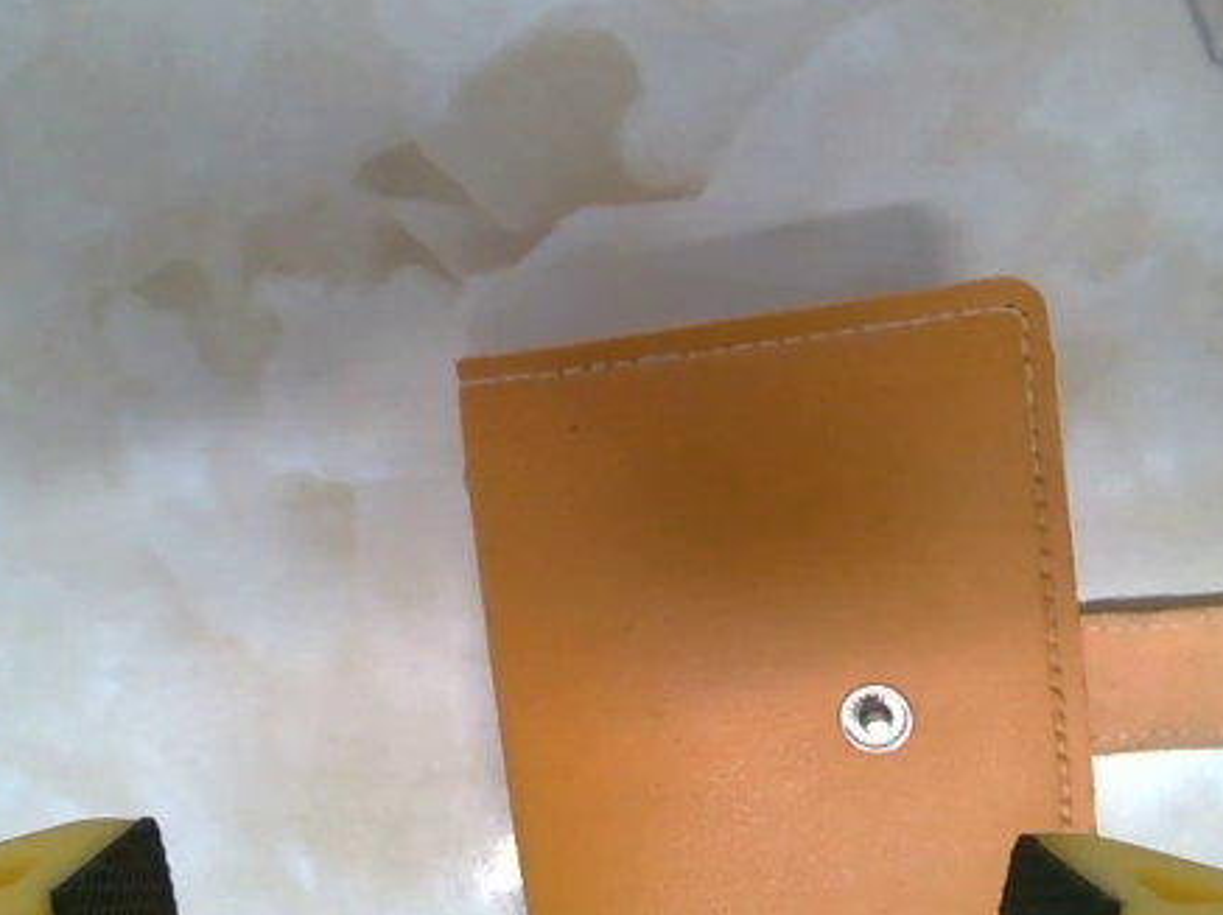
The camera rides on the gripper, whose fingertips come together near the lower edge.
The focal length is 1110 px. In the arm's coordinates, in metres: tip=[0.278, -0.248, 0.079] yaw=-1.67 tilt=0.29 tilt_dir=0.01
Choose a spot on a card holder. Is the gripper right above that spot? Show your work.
Card holder: at (779, 569)
Going straight down, the gripper lands at: (599, 680)
Error right in the picture: about 0.022 m
Error up in the picture: about 0.016 m
Picture right, in the arm's axes = (cos(yaw), sin(yaw)) = (cos(-1.67), sin(-1.67)) = (-0.099, -0.995)
Picture up, in the arm's axes = (-sin(yaw), cos(yaw)) = (0.995, -0.099)
Move = error right * picture right + error up * picture up = 0.022 * (-0.099, -0.995) + 0.016 * (0.995, -0.099) = (0.014, -0.023) m
Goal = tip + move = (0.278, -0.248) + (0.014, -0.023) = (0.292, -0.271) m
Distance to move = sqrt(0.014^2 + (-0.023)^2) = 0.027 m
Lined up (within 0.02 m)? 0.027 >= 0.02, so no
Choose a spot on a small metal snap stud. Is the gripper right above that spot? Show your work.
Small metal snap stud: at (871, 714)
Going straight down, the gripper lands at: (599, 680)
Error right in the picture: about 0.034 m
Error up in the picture: about -0.003 m
Picture right, in the arm's axes = (cos(yaw), sin(yaw)) = (cos(-1.67), sin(-1.67)) = (-0.099, -0.995)
Picture up, in the arm's axes = (-sin(yaw), cos(yaw)) = (0.995, -0.099)
Move = error right * picture right + error up * picture up = 0.034 * (-0.099, -0.995) + (-0.003) * (0.995, -0.099) = (-0.006, -0.034) m
Goal = tip + move = (0.278, -0.248) + (-0.006, -0.034) = (0.272, -0.282) m
Distance to move = sqrt((-0.006)^2 + (-0.034)^2) = 0.035 m
Lined up (within 0.02 m)? 0.035 >= 0.02, so no
